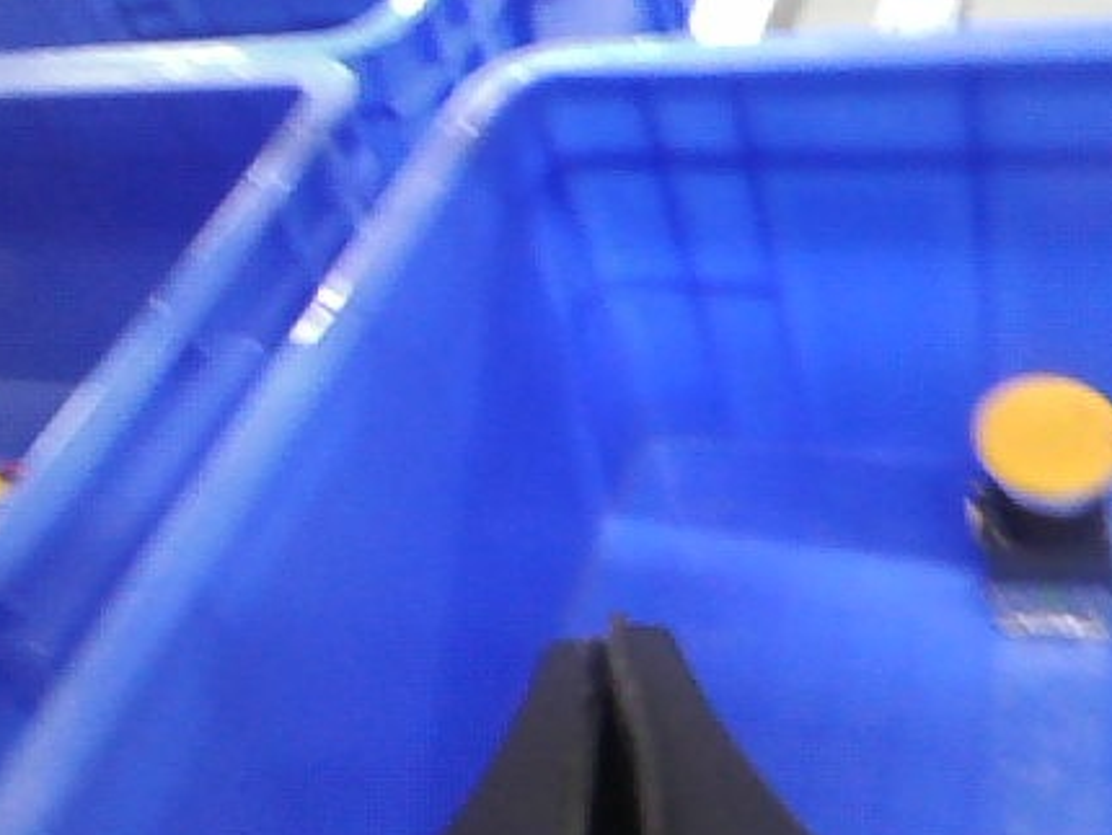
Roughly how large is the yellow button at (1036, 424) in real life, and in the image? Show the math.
Real size: about 3.9 cm
Edge pixels: (997, 385), (1105, 493)
Apparent size = sqrt((1105 - 997)^2 + (493 - 385)^2) = 153 px
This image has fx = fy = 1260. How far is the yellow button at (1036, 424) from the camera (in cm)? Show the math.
Distance from the camera = focal length * real size / apparent size = 1260 * 3.9 / 153 = 32.1 cm
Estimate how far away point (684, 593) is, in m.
0.41
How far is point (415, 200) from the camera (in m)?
0.33
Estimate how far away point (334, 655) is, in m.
0.30
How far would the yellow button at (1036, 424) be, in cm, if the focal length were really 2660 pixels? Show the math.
Distance from the camera = focal length * real size / apparent size = 2660 * 3.9 / 153 = 67.8 cm
